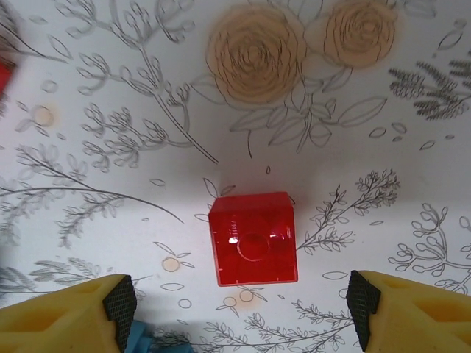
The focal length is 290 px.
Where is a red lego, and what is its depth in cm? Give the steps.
Pixel: (252, 226)
Edge pixels: (249, 195), (256, 283)
Size in the image = √((256 − 249)² + (283 − 195)²) = 88 px
Actual size ≈ 3.5 cm
Depth = focal length × actual size / size in the image = 290 × 3.5 / 88 = 11.5 cm
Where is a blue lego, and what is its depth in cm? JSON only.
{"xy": [140, 340], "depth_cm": 14.4}
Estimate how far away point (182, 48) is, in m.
0.12
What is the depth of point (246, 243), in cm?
10.7
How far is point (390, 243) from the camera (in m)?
0.13
